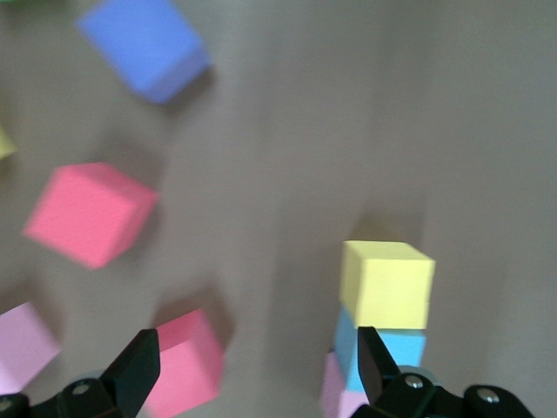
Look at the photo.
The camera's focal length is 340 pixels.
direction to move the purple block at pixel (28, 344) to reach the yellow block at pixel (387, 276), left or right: right
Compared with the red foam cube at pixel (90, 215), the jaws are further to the right in the image.
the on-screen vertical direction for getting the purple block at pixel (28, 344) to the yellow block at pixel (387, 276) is up
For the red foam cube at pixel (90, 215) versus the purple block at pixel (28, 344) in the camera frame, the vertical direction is up.
